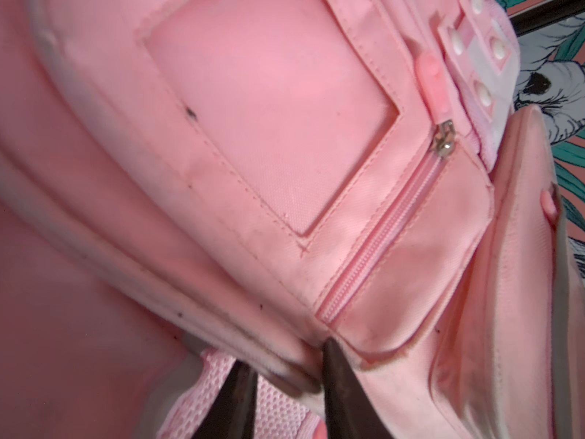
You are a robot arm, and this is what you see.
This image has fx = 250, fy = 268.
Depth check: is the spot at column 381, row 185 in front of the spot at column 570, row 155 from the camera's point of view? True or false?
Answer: true
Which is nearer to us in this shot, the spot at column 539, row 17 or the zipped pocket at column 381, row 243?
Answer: The zipped pocket at column 381, row 243, it seems.
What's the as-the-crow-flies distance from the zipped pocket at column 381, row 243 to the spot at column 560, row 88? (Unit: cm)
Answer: Straight line: 64.7 centimeters.
